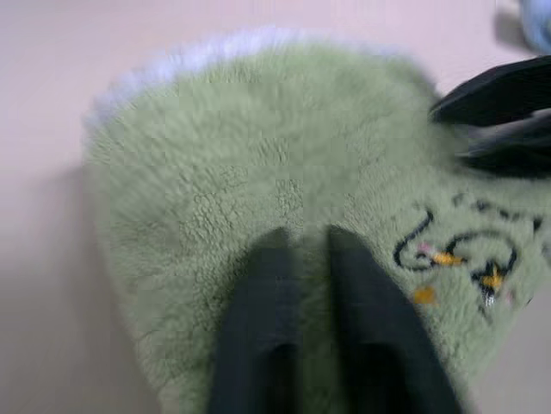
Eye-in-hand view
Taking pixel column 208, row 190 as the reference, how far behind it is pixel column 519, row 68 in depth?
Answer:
4.3 cm.
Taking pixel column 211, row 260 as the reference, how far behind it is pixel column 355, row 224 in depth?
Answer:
2.2 cm.
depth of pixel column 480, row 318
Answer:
9.8 cm.
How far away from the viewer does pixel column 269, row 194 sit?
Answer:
10.9 cm.
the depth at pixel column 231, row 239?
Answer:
9.6 cm.
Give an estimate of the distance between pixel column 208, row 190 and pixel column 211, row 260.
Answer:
2.2 cm.
